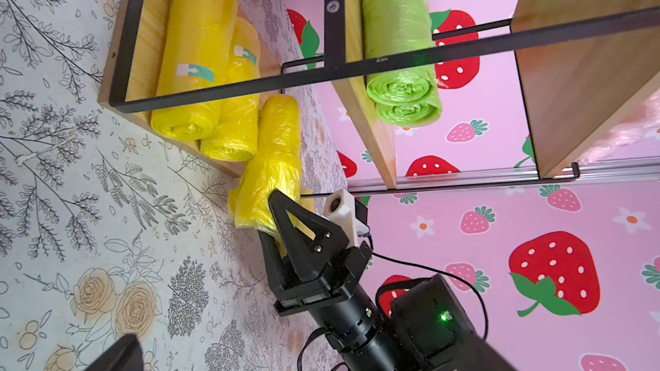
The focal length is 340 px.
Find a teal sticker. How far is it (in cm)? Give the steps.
Pixel: (187, 69)
Edge pixels: (176, 68), (214, 75)
Apparent span = sqrt((214 - 176)^2 + (75 - 68)^2) = 39 px
Actual span: about 2.8 cm
Distance from the camera = focal length * actual span / apparent span = 340 * 2.8 / 39 = 24.4 cm
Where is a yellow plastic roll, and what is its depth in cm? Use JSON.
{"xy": [203, 7], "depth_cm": 28.4}
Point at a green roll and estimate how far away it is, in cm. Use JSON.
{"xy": [405, 94], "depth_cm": 25.5}
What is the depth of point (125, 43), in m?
0.254
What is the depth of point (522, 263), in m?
0.773
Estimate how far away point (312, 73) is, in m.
0.190
